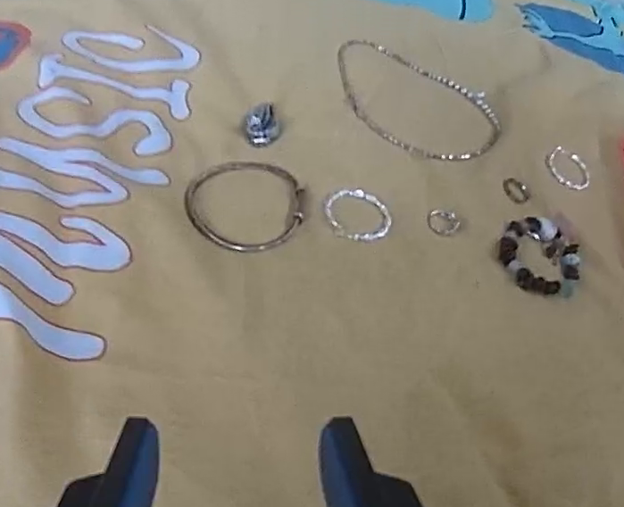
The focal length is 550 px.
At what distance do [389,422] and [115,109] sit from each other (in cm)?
26.4

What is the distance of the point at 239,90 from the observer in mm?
382

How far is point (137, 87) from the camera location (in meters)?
0.364

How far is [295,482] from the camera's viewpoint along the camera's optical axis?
8.59 inches

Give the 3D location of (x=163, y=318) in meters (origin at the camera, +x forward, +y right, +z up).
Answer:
(0.255, -0.071, -0.031)

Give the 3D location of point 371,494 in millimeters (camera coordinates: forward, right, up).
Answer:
(89, 11, -41)

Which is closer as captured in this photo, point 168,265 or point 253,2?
point 168,265

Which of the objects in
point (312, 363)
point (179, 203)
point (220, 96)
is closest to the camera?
point (312, 363)

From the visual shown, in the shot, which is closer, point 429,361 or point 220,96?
point 429,361

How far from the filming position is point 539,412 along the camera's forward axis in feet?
0.865

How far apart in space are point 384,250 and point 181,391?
0.141 m

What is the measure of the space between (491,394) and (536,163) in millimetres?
206

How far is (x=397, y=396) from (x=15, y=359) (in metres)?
0.180

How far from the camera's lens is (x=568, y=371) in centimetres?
28.3

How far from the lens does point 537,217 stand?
0.358 meters

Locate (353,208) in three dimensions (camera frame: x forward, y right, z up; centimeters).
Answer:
(32.9, 2.5, 2.7)

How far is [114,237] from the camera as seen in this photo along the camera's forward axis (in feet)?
0.909

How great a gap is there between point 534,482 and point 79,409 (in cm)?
21.9

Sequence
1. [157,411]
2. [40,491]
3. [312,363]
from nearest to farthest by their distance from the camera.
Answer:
[40,491] → [157,411] → [312,363]

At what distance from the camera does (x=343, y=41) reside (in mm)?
443

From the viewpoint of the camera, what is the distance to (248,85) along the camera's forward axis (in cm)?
38.8

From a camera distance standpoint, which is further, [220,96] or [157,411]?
[220,96]

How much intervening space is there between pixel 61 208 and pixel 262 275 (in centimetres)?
11.9
